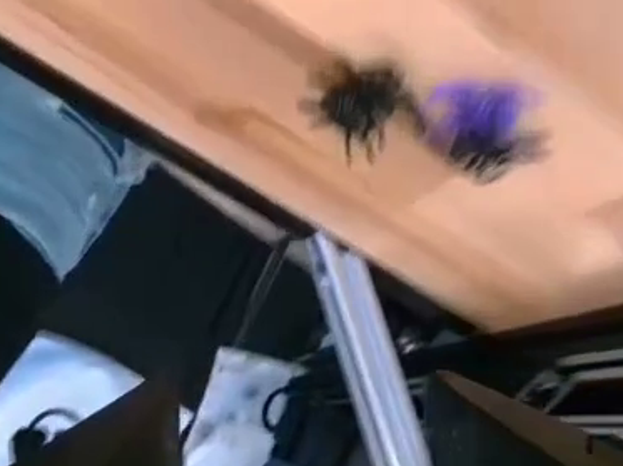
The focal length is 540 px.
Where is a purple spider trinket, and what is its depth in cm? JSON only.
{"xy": [473, 109], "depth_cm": 15.6}
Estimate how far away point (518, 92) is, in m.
0.144
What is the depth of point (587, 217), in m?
0.174
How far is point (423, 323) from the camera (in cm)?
29.1
